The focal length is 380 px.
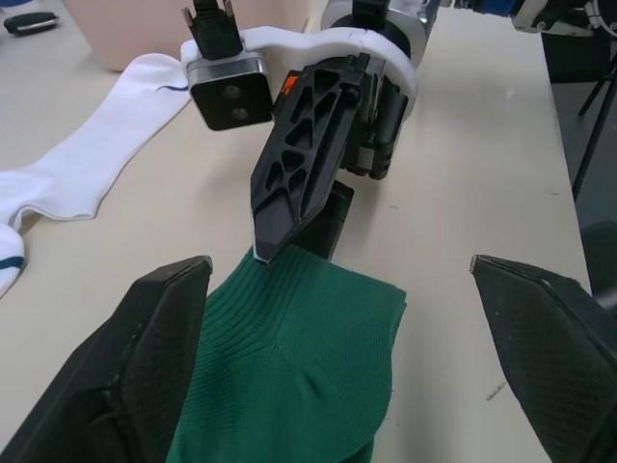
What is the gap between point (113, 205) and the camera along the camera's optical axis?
0.28 meters

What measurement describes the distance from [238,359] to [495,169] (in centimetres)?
20.4

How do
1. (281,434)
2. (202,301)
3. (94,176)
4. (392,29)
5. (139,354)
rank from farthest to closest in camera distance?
1. (94,176)
2. (392,29)
3. (281,434)
4. (202,301)
5. (139,354)

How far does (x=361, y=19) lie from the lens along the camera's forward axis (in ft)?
0.61

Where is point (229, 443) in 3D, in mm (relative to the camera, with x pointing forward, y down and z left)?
(136, 77, 28)

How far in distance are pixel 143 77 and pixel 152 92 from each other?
16 millimetres

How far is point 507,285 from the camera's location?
0.09m

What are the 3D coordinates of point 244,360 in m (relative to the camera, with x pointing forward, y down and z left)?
(0.145, 0.050, 0.024)

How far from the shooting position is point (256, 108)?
0.640ft

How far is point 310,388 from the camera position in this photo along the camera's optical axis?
0.478ft

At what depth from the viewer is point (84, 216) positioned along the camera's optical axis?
270mm

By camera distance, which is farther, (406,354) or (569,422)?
(406,354)

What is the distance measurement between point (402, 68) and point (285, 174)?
0.08 meters

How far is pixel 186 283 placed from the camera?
0.08 metres

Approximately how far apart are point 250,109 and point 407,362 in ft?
0.47

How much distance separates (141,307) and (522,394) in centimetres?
7.8

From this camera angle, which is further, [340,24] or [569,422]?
[340,24]

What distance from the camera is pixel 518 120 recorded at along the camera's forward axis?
0.28 metres

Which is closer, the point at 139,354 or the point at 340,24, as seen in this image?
the point at 139,354

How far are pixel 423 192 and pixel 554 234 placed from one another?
7.7 centimetres

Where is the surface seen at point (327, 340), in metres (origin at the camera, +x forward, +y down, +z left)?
(0.156, 0.046, -0.008)

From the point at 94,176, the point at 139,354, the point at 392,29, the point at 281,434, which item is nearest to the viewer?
the point at 139,354

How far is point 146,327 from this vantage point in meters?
0.06
